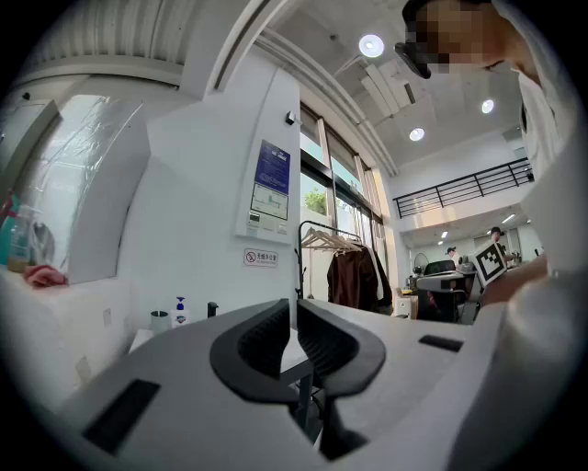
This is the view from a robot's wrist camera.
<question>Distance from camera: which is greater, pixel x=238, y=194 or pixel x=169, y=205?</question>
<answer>Pixel x=238, y=194</answer>
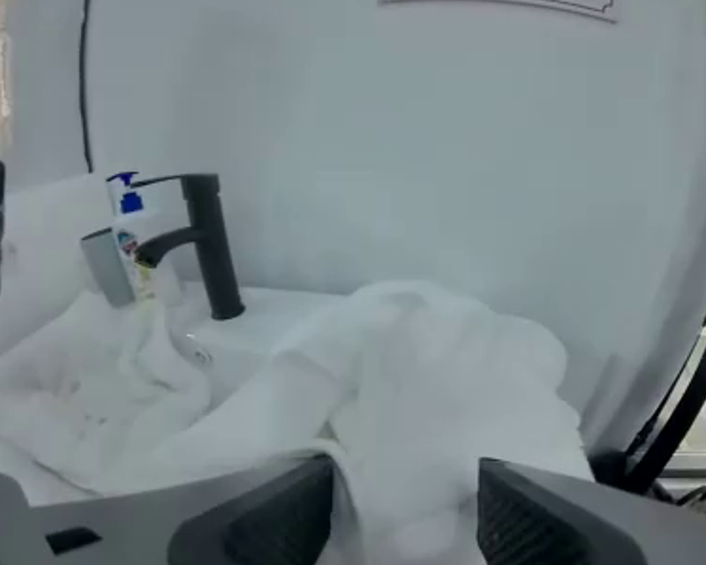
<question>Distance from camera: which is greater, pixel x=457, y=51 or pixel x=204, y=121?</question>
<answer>Pixel x=204, y=121</answer>
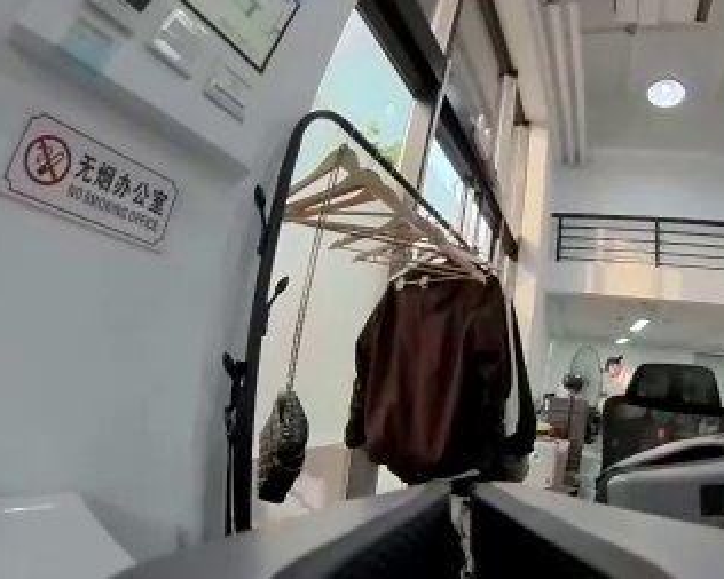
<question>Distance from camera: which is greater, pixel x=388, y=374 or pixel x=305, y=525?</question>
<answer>Pixel x=388, y=374</answer>
